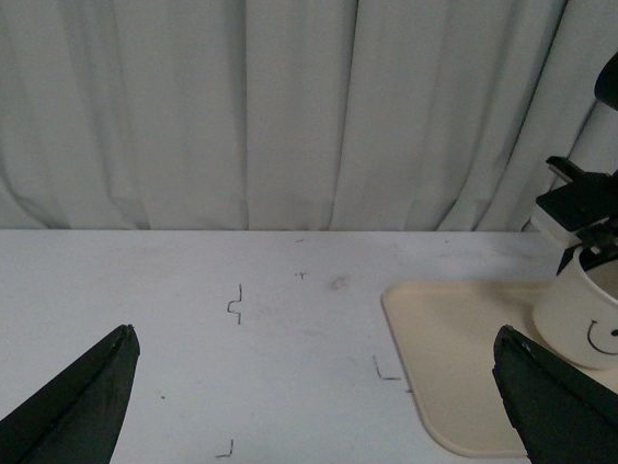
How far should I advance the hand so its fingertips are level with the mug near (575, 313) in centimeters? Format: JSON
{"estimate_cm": 22}
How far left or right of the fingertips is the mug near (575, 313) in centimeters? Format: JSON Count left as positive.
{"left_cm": -27}
